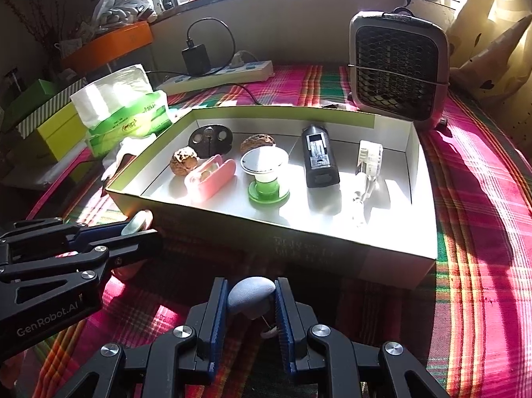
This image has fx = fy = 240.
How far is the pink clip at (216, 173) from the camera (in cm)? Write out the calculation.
Actual size ≈ 4.8 cm
Edge pixels: (188, 193), (234, 161)
Size in the image = √((234 - 188)² + (193 - 161)²) = 56 px
Depth = focal length × actual size / size in the image = 240 × 4.8 / 56 = 20.6 cm
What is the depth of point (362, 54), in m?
0.192
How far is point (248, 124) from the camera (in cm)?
24.7
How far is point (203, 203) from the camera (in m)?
0.197
